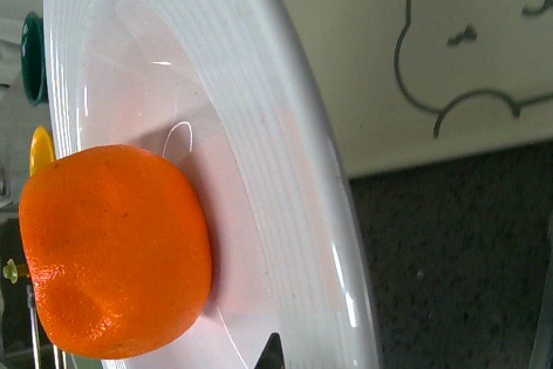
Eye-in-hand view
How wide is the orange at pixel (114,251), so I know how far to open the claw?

The orange at pixel (114,251): about 58 millimeters.

